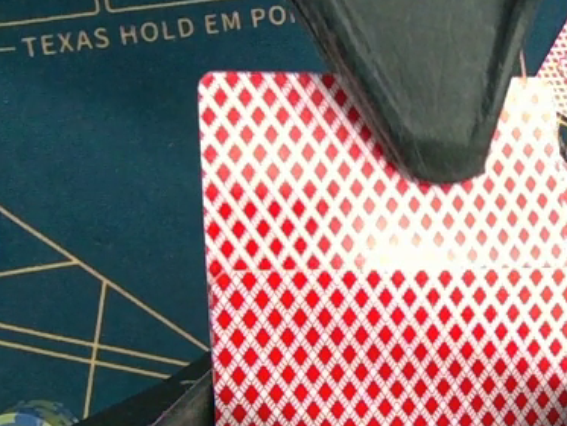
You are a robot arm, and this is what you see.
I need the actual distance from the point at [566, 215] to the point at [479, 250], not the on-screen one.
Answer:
0.6 in
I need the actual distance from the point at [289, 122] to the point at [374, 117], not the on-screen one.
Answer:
0.6 in
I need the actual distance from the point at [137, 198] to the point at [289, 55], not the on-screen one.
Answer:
3.5 in
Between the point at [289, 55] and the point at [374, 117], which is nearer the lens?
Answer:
The point at [374, 117]
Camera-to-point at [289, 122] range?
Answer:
4.3 in
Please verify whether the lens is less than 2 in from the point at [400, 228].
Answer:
No
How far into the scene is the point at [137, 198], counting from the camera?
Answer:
11.7 in
